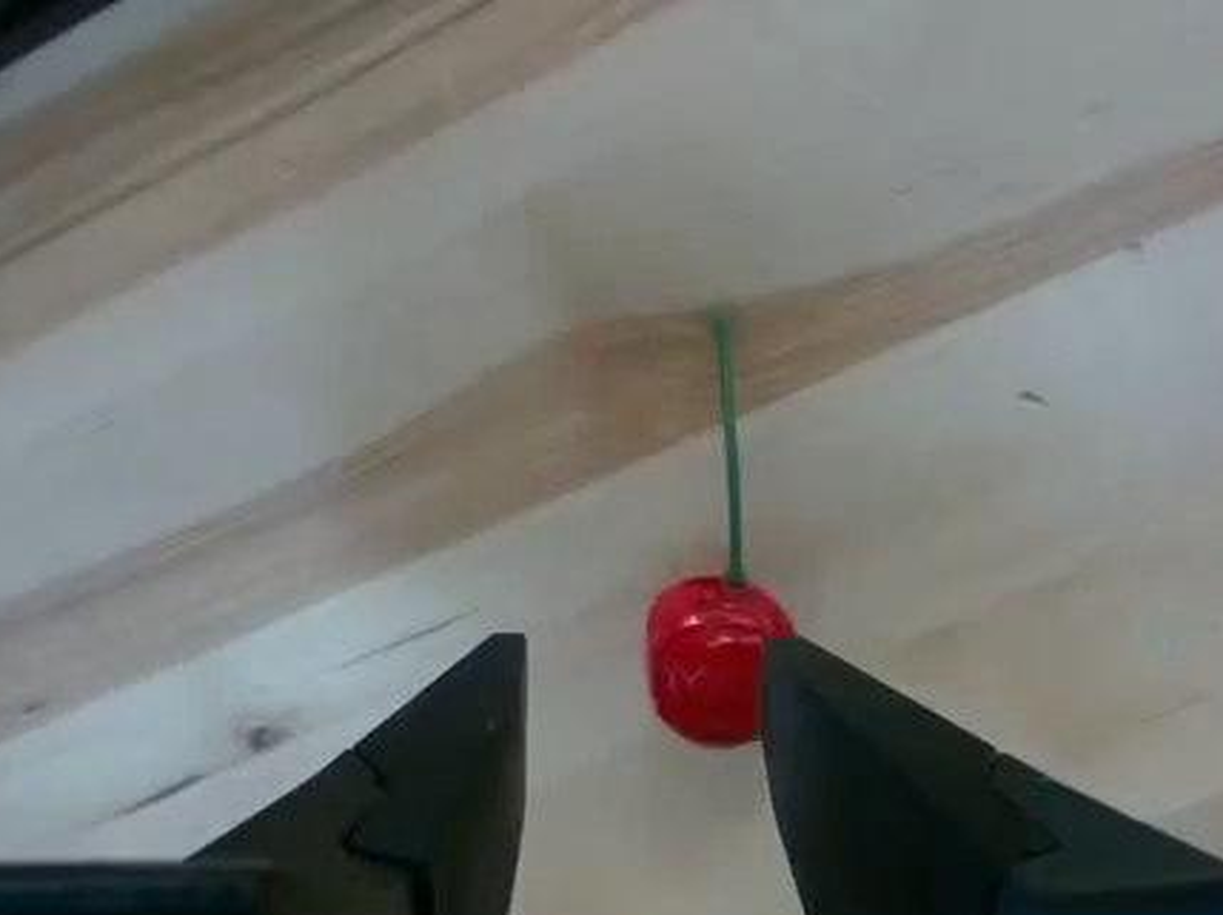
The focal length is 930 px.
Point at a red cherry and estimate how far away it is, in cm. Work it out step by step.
Location: (711, 662)
Endpoints: (680, 734), (734, 584)
Apparent size = sqrt((734 - 680)^2 + (734 - 584)^2) = 159 px
Real size ≈ 2.3 cm
Depth = focal length * real size / apparent size = 930 * 2.3 / 159 = 13.5 cm
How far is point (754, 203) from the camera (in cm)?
13.7
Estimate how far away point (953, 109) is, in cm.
13.3
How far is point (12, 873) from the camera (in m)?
0.035
